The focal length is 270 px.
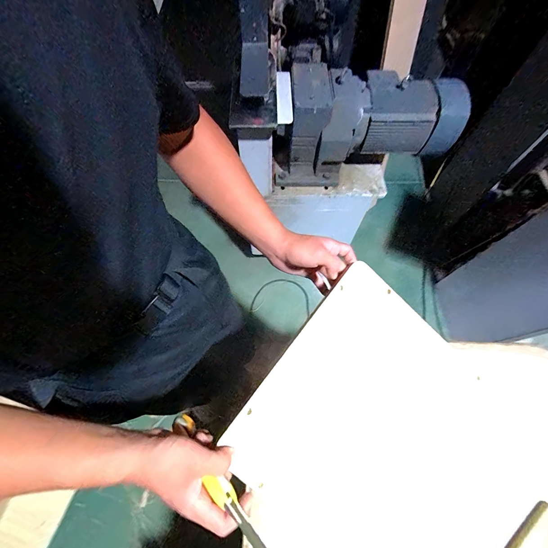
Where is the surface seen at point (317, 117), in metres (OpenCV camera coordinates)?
(0.142, -0.510, 0.896)

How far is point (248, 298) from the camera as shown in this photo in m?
1.585

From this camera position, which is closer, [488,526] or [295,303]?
[488,526]

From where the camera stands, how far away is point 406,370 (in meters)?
0.478

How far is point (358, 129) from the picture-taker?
37.14 inches

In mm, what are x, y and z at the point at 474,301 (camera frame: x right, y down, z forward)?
(988, 136, 1354)

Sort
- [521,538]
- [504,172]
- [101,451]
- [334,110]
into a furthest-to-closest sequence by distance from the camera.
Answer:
[504,172], [334,110], [521,538], [101,451]

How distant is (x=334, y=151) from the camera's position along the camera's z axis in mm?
1007

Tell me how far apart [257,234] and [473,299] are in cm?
138.8

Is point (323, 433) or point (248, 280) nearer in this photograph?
point (323, 433)

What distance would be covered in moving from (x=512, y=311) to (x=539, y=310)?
116mm

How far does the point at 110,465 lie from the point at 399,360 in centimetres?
44.1

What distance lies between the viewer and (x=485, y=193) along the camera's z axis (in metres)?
1.599

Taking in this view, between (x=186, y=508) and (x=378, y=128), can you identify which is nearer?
(x=186, y=508)

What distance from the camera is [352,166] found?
1.116 metres

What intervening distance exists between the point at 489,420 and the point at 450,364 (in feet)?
0.373

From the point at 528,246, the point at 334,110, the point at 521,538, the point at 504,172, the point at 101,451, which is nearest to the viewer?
the point at 101,451

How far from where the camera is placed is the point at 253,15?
829mm

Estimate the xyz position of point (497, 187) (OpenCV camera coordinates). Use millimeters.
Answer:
(1221, -474, 1502)

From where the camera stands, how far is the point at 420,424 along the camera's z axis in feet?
1.530

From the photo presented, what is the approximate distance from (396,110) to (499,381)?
33.78 inches

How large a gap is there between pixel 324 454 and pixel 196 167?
20.20 inches

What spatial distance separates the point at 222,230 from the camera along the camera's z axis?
167.7 cm
